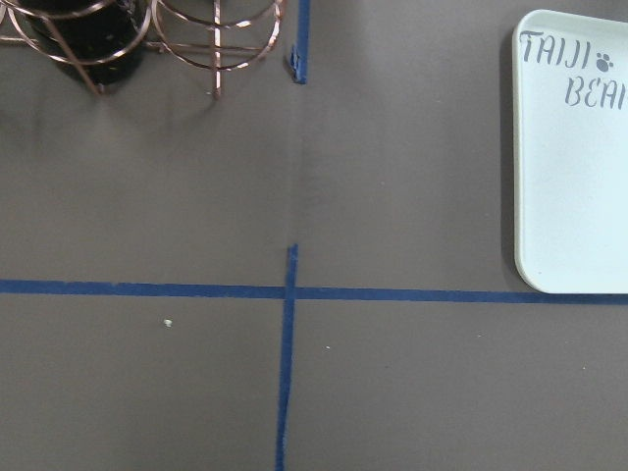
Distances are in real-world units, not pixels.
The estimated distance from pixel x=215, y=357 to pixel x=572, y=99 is 40.4 centimeters.
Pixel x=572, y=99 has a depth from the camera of 43.7 centimeters.
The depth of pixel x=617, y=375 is 42.6 centimeters.
